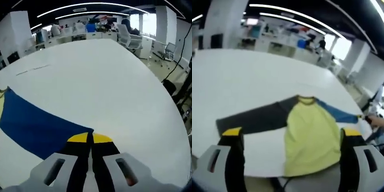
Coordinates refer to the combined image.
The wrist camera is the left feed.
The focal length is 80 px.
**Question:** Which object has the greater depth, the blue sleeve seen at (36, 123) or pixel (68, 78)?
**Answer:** Pixel (68, 78).

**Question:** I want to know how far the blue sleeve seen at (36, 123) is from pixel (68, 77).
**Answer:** 18 cm.

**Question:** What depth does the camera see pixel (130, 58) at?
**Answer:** 37 cm.

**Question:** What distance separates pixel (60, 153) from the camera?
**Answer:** 6 cm.

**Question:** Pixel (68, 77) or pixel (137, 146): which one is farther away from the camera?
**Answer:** Pixel (68, 77).

